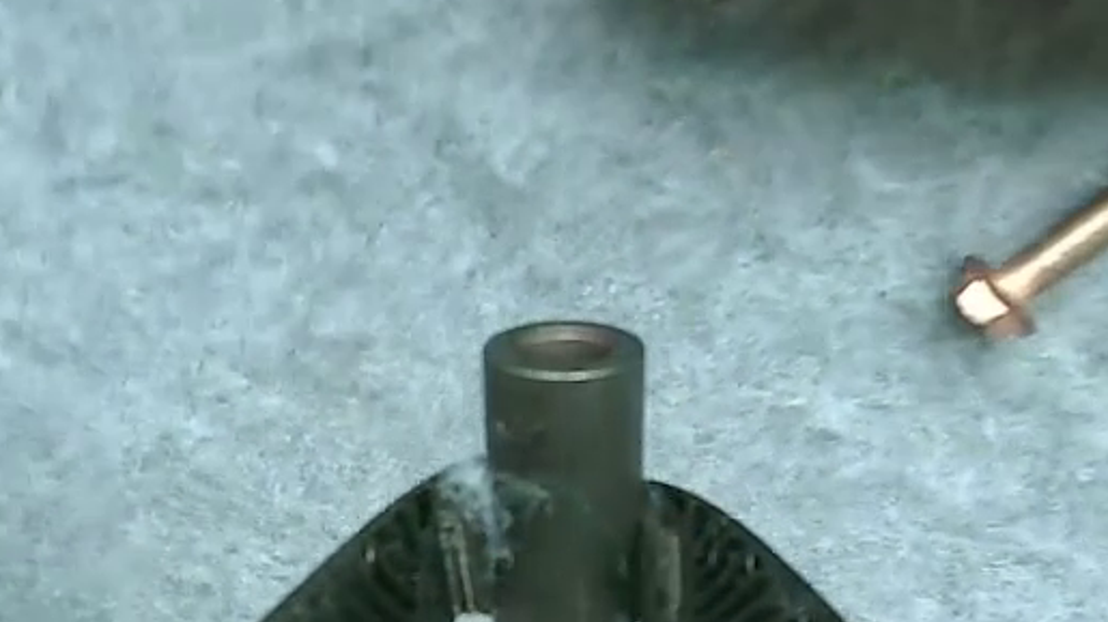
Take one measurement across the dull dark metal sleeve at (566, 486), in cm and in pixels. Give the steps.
Real size: about 1.6 cm
Endpoints: (501, 488), (643, 485)
Size in pixels = sqrt((643 - 501)^2 + (488 - 485)^2) = 142 px
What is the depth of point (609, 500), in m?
0.104
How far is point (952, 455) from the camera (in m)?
0.219
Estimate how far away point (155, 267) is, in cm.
21.6
